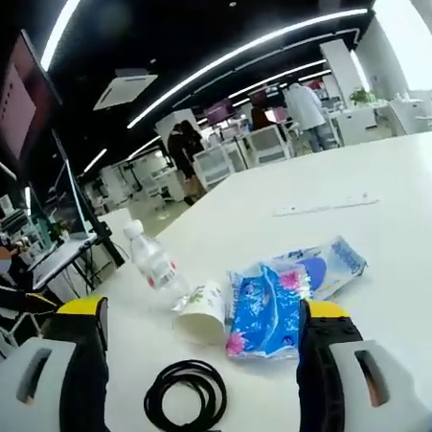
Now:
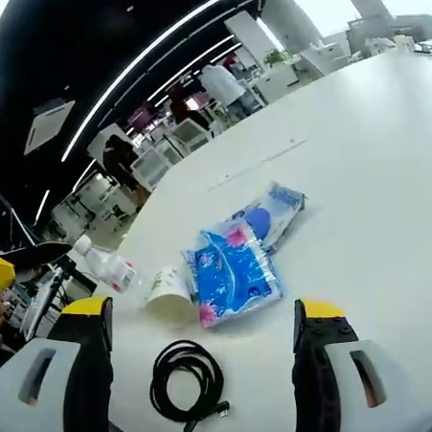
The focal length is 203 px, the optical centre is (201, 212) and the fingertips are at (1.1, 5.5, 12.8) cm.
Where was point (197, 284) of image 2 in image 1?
[235, 310]
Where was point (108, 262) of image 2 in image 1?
[153, 256]
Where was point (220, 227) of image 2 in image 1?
[278, 264]
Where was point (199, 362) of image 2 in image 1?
[207, 384]
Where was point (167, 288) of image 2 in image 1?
[207, 307]
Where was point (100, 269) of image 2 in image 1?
[140, 257]
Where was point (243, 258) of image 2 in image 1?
[289, 303]
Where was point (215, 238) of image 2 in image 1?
[269, 274]
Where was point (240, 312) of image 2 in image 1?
[271, 357]
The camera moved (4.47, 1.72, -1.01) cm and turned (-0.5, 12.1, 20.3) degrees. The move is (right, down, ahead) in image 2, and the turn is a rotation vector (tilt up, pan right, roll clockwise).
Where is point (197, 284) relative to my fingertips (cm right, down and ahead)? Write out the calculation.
In image 1: (235, 310)
Lens distortion: too large to triangulate
Depth by eye: about 28.1 cm
Right of the camera: about -0.5 cm
Down from the camera: about 10.4 cm
From the fingertips = (right, down, depth) - fingertips = (-0.5, 10.4, 28.1) - (1.1, 5.5, 12.8) = (-1.6, 4.9, 15.3) cm
Would closing now pinch that exact spot? no
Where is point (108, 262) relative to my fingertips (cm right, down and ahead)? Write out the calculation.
In image 1: (153, 256)
Lens distortion: too large to triangulate
Depth by eye: about 30.1 cm
Right of the camera: about -15.2 cm
Down from the camera: about 8.3 cm
From the fingertips = (right, down, depth) - fingertips = (-15.2, 8.3, 30.1) - (1.1, 5.5, 12.8) = (-16.3, 2.8, 17.3) cm
Would closing now pinch that exact spot? no
